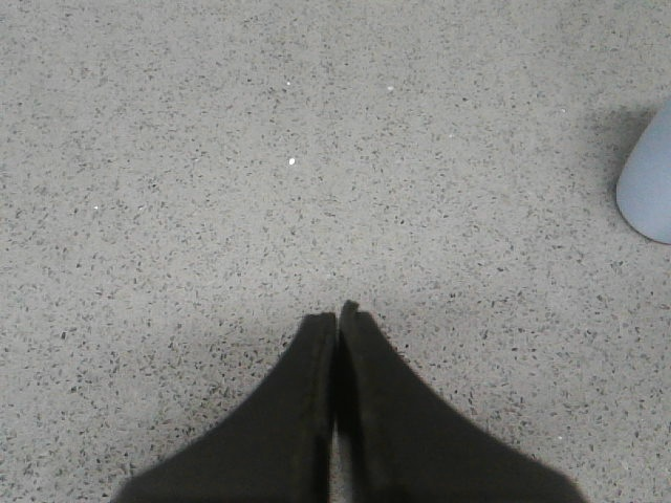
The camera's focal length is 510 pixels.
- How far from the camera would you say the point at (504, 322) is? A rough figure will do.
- 0.27 m
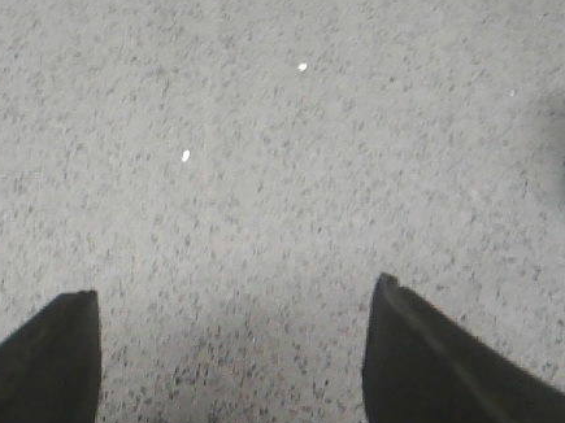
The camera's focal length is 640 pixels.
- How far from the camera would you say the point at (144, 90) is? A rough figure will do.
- 0.33 m
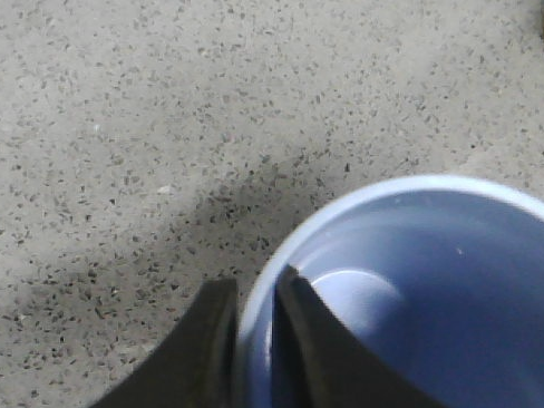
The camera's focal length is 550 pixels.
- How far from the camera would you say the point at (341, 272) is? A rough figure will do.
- 0.19 m
